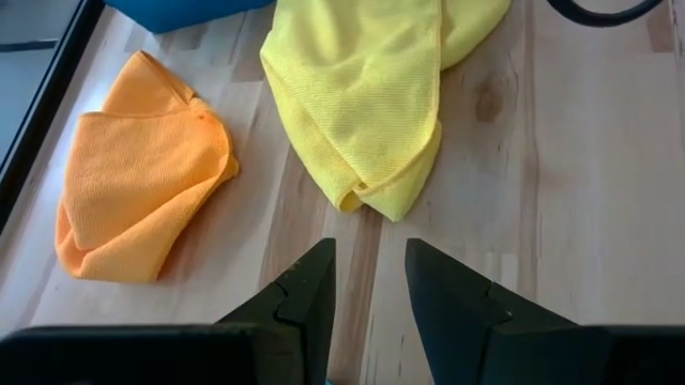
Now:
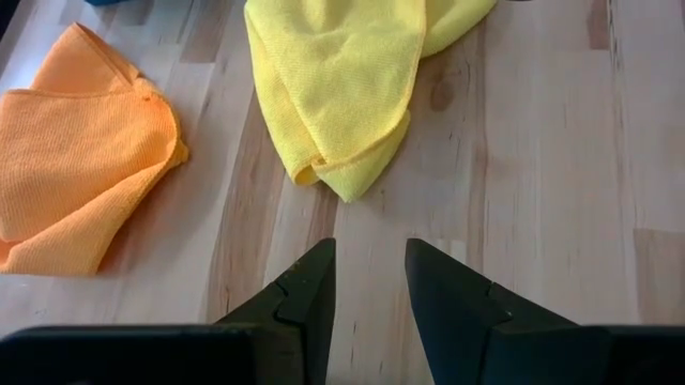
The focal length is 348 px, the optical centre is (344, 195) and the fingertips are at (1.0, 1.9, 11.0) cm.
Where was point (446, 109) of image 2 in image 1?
[495, 119]
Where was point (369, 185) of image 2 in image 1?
[413, 200]
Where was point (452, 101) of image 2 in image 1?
[500, 110]
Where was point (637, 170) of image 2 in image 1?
out of view
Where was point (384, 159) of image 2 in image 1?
[425, 171]
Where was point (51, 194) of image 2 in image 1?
[119, 206]
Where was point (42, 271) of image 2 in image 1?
[109, 277]
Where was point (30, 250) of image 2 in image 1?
[100, 258]
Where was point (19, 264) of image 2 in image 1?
[91, 270]
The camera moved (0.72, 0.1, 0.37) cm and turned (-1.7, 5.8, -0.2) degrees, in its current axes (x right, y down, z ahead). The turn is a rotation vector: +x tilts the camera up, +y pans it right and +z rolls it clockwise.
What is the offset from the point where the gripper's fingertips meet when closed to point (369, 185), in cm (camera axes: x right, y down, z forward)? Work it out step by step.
In image 1: (413, 200)
Lens distortion: small
Corrected for the turn = (413, 200) rotated by (1.7, -5.8, 0.2) degrees = (377, 190)
Disparity in x = 377 - 369 = 8 px, too small to triangulate
Depth by eye ≈ 22.9 cm
Right of the camera = (x - centre x) × depth / focal length = (369 - 344) × 22.9 / 348 = 1.6 cm
Down from the camera = (y - centre y) × depth / focal length = (185 - 195) × 22.9 / 348 = -0.7 cm
From the fingertips = (right, down, depth) - fingertips = (1.6, -0.7, 22.9) - (1.0, 1.9, 11.0) = (0.6, -2.6, 11.9) cm
Between the fingers? no
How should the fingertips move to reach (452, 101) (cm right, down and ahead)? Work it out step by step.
In image 1: (500, 110)
Lens distortion: small
Corrected for the turn = (500, 110) rotated by (1.7, -5.8, 0.2) degrees = (461, 103)
Disparity in x = 461 - 452 = 9 px, too small to triangulate
Depth by eye ≈ 24.9 cm
Right of the camera = (x - centre x) × depth / focal length = (452 - 344) × 24.9 / 348 = 7.7 cm
Down from the camera = (y - centre y) × depth / focal length = (101 - 195) × 24.9 / 348 = -6.7 cm
From the fingertips = (right, down, depth) - fingertips = (7.7, -6.7, 24.9) - (1.0, 1.9, 11.0) = (6.7, -8.6, 13.9) cm
Between the fingers? no
